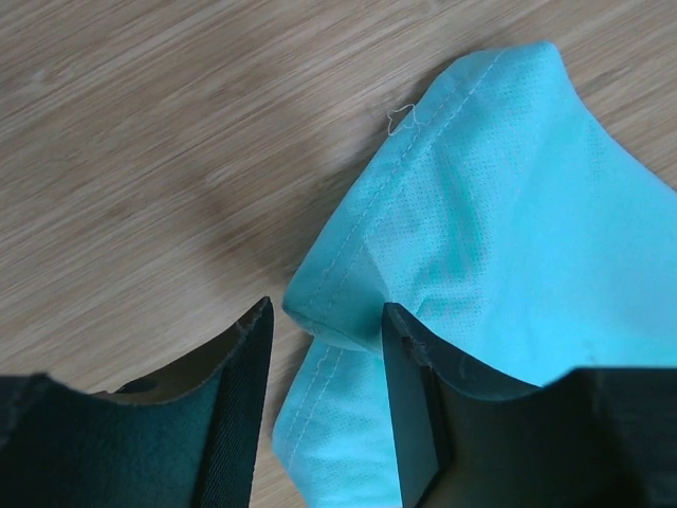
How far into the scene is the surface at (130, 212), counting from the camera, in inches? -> In camera coordinates, the surface at (130, 212) has a depth of 5.8 in.
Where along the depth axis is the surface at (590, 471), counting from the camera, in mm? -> The surface at (590, 471) lies at roughly 37 mm from the camera.
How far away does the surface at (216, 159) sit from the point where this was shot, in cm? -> Along the camera's viewing axis, the surface at (216, 159) is 14.7 cm out.
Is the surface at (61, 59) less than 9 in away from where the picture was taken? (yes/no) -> Yes.
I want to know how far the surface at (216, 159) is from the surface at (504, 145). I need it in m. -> Measured point to point, the surface at (216, 159) and the surface at (504, 145) are 0.099 m apart.
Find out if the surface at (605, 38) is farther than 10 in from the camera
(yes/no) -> No.
